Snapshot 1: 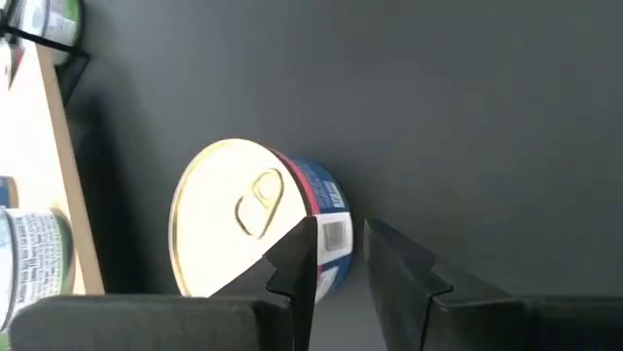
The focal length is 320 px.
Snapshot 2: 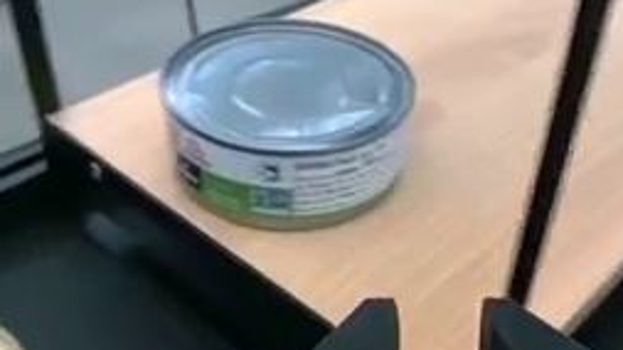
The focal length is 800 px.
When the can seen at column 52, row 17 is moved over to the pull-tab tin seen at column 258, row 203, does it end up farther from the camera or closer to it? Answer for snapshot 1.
closer
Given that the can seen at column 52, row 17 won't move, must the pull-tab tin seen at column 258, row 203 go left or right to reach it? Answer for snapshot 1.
left
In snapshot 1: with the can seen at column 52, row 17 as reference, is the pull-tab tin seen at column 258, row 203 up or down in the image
down
